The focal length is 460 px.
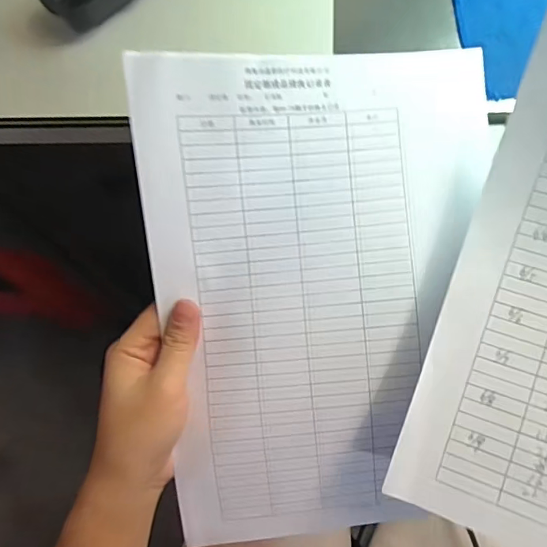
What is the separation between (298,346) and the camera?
0.907ft

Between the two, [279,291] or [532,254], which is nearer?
[532,254]

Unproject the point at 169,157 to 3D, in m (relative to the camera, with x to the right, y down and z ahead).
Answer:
(-0.058, -0.065, 0.273)

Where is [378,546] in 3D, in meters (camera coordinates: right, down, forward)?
(0.111, 0.289, 0.462)

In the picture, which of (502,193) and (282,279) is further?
(282,279)

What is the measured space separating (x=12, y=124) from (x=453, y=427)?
480mm

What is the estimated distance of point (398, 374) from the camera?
268 millimetres

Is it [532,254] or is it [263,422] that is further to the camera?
[263,422]

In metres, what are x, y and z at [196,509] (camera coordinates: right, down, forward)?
(-0.048, 0.150, 0.288)

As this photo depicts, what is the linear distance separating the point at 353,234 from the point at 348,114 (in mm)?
73

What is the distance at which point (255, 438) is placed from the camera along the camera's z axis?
278 mm

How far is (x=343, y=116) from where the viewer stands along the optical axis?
0.932 feet

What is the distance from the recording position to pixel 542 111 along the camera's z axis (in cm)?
22.8

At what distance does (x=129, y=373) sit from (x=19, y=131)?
33.3 centimetres

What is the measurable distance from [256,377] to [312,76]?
0.603 ft

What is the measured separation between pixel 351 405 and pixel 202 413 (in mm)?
91

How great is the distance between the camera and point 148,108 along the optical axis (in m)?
0.265

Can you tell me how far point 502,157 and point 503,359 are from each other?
10.8 cm

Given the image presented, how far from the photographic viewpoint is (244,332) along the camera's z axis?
0.284m

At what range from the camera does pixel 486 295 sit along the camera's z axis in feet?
0.783

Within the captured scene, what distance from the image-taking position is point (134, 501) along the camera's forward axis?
0.264m
